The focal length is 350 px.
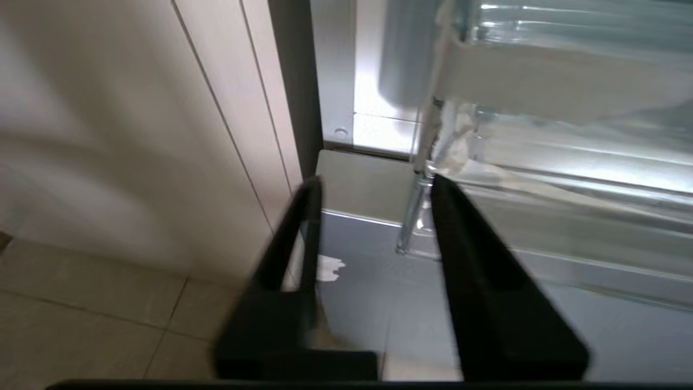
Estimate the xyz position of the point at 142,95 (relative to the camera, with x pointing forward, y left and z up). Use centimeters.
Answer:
(33.0, 19.5, 9.7)

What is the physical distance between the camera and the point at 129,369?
92.9 centimetres

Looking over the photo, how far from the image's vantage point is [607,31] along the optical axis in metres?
0.205

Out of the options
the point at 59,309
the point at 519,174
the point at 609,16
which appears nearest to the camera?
the point at 609,16

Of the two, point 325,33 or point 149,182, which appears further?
point 149,182

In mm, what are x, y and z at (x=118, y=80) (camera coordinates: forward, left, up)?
(320, 212, 107)

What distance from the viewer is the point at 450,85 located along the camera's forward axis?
0.234 m

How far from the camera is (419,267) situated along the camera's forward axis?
324 millimetres

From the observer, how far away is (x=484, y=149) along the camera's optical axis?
267mm

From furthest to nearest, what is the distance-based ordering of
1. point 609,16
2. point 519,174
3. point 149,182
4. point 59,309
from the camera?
point 59,309 > point 149,182 > point 519,174 > point 609,16

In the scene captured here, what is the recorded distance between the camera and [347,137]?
292mm

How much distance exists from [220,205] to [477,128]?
382 mm

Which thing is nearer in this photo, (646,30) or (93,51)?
(646,30)

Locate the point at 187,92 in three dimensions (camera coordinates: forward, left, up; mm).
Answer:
(313, 145, 94)

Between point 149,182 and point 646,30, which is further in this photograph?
point 149,182

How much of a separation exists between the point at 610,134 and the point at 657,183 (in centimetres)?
6.0

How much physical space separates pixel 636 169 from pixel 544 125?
0.079 metres

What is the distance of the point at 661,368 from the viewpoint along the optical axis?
435mm

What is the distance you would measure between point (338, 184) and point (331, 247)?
0.232 feet

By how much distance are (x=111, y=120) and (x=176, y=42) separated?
0.174 metres

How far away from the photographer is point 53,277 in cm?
105.5

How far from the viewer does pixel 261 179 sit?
16.62 inches

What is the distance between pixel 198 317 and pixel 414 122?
961mm
